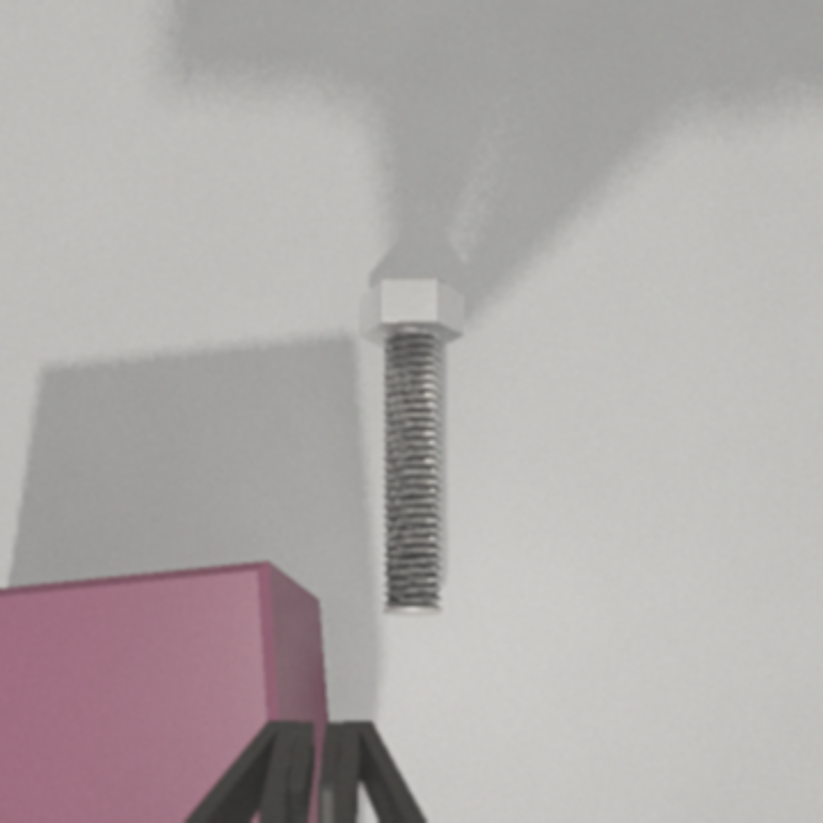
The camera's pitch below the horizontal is 75 deg.
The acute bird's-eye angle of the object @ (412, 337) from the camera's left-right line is 90 deg.
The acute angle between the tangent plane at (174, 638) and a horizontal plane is 0 deg.
